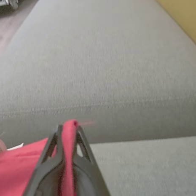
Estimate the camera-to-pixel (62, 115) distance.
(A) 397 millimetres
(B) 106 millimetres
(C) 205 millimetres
(A)
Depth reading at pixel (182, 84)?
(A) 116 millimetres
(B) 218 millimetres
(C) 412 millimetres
(C)
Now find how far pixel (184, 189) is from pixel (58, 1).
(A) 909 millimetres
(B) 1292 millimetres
(A)
